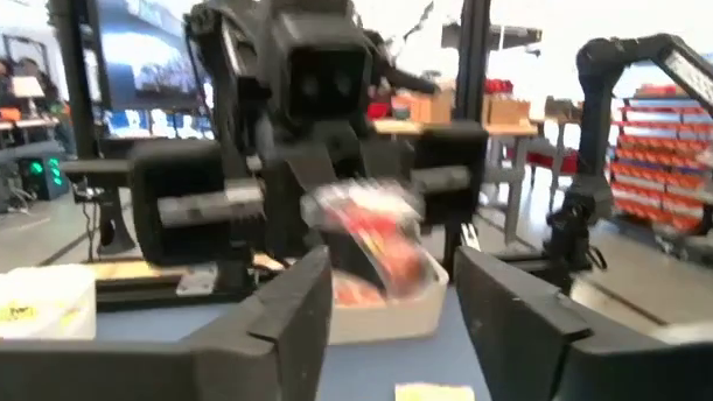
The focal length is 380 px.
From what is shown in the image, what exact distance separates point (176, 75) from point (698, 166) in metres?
3.35

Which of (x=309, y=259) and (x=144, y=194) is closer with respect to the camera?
(x=309, y=259)

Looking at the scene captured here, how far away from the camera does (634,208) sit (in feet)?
10.06

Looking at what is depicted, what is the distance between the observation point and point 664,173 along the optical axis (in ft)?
9.33

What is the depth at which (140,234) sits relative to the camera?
0.548 ft

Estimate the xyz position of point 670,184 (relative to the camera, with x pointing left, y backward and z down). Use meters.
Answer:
(-2.381, -2.807, -0.119)

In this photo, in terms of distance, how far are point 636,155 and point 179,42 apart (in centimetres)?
337.8

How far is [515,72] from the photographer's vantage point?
4.09 meters

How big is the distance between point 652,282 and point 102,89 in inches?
117.76

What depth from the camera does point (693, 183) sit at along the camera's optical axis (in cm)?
267.7

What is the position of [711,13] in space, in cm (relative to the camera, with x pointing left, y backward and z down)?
(-297.6, -313.0, -157.0)

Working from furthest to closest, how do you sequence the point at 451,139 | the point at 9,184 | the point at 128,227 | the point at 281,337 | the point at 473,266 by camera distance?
the point at 9,184
the point at 128,227
the point at 451,139
the point at 473,266
the point at 281,337

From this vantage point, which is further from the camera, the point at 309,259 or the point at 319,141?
the point at 319,141

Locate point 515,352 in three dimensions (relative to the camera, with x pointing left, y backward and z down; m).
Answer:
(-0.031, -0.073, 0.030)

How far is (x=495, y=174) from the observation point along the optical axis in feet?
8.09

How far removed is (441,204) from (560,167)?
12.770 ft

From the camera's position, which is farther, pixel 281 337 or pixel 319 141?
pixel 319 141

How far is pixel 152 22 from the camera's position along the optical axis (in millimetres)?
985

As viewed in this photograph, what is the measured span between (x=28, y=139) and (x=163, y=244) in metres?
5.06

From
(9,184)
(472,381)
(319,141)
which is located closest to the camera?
(319,141)

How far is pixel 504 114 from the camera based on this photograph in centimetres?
245.6

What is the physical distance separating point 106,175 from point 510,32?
4325mm

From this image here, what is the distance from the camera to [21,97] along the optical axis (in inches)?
156.36
